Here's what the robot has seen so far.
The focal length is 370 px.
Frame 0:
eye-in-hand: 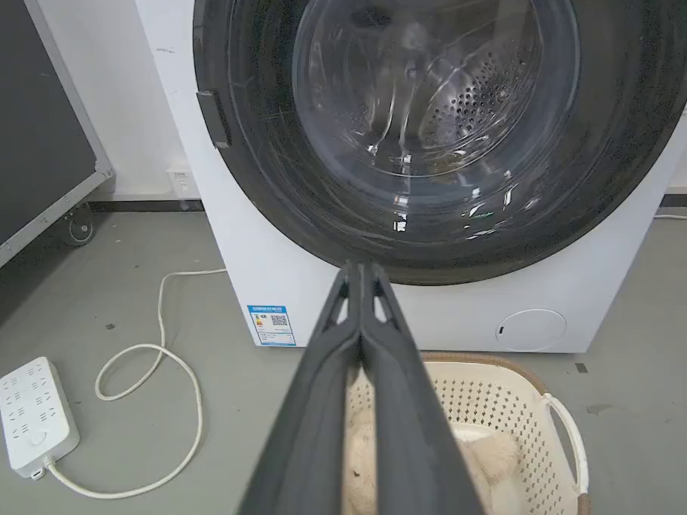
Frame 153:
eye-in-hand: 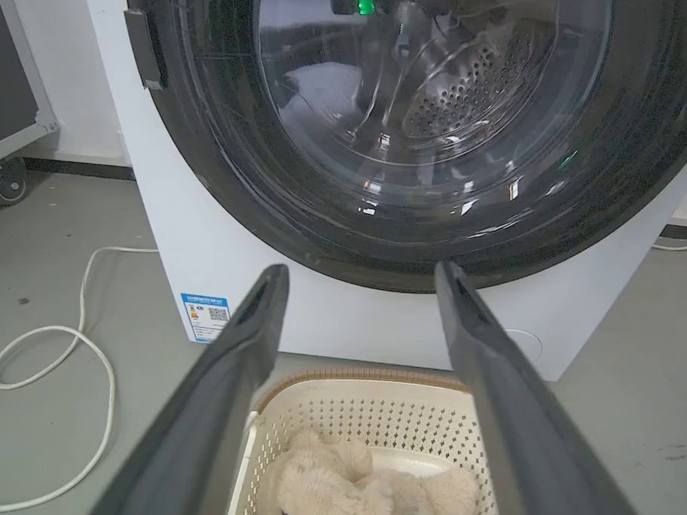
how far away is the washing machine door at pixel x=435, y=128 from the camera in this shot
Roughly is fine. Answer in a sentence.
The z-distance from the camera to the washing machine door at pixel x=435, y=128 is 40 centimetres.
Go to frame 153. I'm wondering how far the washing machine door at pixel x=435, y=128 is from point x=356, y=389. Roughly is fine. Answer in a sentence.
Measured in 3D, the distance from point x=356, y=389 to the washing machine door at pixel x=435, y=128 is 32 centimetres.
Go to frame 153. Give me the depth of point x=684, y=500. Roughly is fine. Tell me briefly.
Looking through the camera, point x=684, y=500 is about 46 centimetres away.
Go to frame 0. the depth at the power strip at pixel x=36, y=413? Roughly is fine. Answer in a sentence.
Judging by eye, the power strip at pixel x=36, y=413 is 67 centimetres from the camera.
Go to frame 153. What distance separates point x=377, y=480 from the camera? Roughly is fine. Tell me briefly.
The camera depth at point x=377, y=480 is 37 centimetres.
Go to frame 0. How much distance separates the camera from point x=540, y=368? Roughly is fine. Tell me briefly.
The camera depth at point x=540, y=368 is 65 centimetres.
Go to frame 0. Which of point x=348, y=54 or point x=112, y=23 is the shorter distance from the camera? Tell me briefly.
Depth-wise, of point x=348, y=54 and point x=112, y=23, the nearer is point x=348, y=54.
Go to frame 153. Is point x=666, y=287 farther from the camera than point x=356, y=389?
Yes
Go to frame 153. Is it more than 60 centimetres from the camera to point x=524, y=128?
No
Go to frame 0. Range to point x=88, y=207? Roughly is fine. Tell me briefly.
Measured from the camera, point x=88, y=207 is 117 centimetres away.
